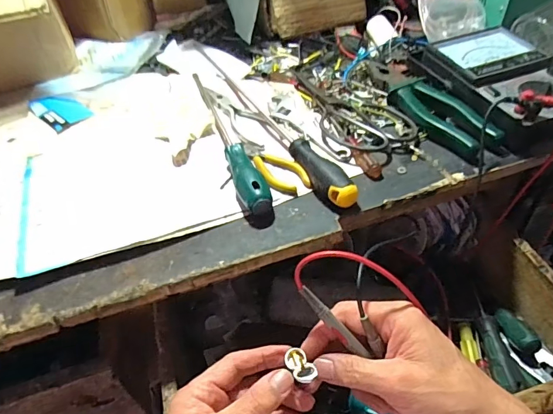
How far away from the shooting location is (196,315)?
0.474 m

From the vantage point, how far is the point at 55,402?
1.205ft

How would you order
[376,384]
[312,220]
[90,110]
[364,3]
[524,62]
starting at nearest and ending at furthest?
[376,384] < [312,220] < [524,62] < [90,110] < [364,3]

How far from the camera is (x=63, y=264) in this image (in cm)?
35.4

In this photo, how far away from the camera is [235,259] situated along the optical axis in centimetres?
35.2

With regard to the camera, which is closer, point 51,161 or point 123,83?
point 51,161

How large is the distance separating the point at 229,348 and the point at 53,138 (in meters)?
0.330

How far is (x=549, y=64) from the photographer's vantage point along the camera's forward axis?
0.447 m

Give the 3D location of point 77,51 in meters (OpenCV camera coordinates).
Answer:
(-0.312, -0.244, 0.646)

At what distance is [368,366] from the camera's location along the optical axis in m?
0.291

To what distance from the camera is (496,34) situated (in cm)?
49.7

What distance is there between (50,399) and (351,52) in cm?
53.0

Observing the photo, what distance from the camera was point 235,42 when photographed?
637 millimetres

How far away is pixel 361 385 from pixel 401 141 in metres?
0.263

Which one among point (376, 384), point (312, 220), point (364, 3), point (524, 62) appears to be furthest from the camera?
point (364, 3)

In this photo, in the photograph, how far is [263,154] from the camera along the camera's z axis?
439mm

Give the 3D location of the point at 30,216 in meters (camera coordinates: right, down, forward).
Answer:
(-0.239, 0.009, 0.400)

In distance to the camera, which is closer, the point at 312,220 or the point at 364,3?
the point at 312,220

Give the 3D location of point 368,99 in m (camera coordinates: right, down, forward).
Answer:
(0.115, -0.133, 0.512)

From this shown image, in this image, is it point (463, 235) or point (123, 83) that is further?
point (123, 83)

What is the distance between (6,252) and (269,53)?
1.413 feet

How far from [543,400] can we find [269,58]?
512mm

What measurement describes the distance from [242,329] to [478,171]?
301 mm
